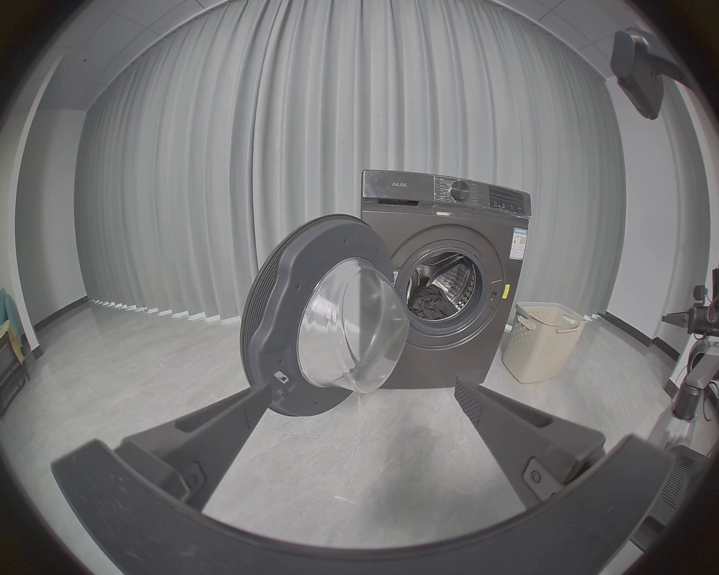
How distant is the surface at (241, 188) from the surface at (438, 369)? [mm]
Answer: Just about 1409 mm.
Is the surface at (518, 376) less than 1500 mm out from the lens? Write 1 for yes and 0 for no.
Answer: 1
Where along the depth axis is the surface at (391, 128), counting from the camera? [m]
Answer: Looks like 0.869 m.
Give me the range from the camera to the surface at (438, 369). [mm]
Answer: Its depth is about 736 mm.
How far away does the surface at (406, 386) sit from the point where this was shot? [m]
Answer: The surface at (406, 386) sits about 0.773 m away.
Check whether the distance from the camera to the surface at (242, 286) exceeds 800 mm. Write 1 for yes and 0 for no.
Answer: 1
